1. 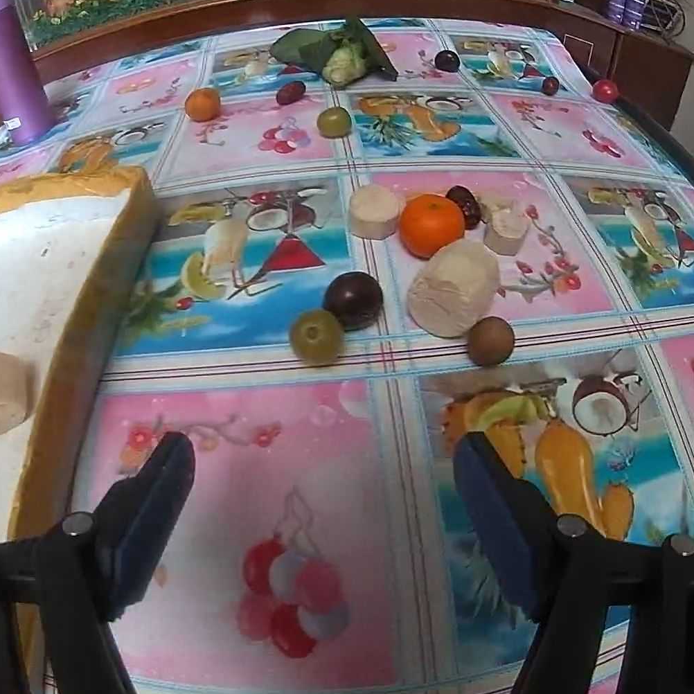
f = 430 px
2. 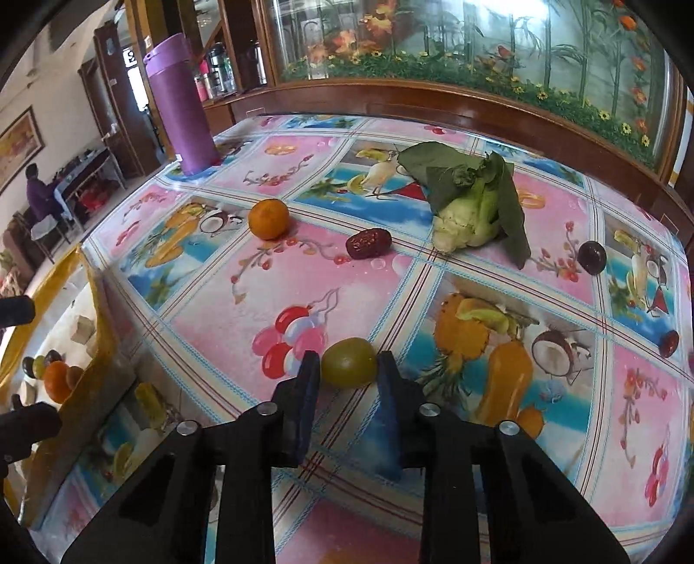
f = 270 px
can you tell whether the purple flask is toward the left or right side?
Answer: Left.
